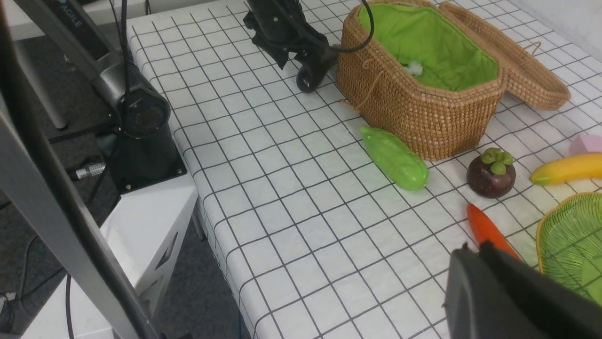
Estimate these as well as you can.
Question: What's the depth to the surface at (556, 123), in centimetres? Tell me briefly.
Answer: Depth: 72.8 cm.

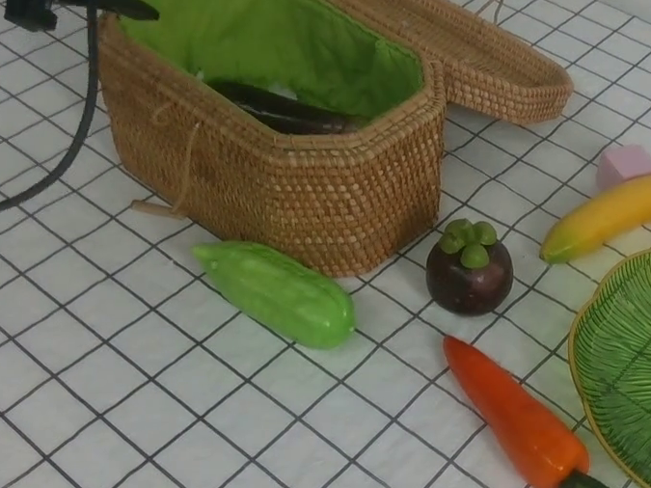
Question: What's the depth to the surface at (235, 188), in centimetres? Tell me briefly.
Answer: Depth: 63.5 cm.

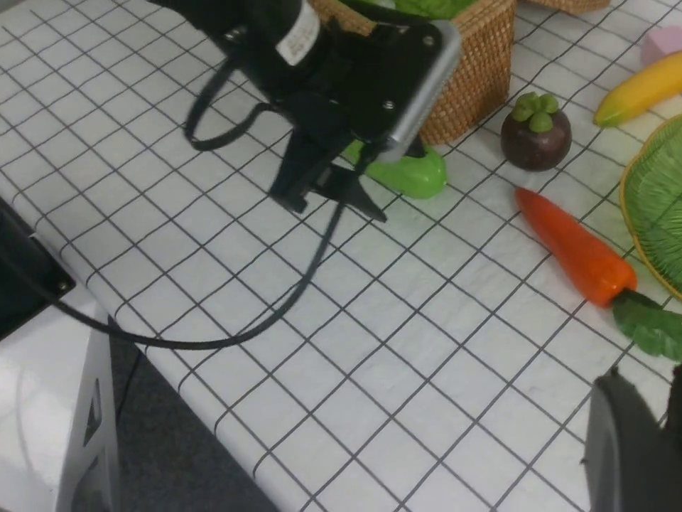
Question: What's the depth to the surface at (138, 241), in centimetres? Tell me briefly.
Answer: Depth: 61.5 cm.

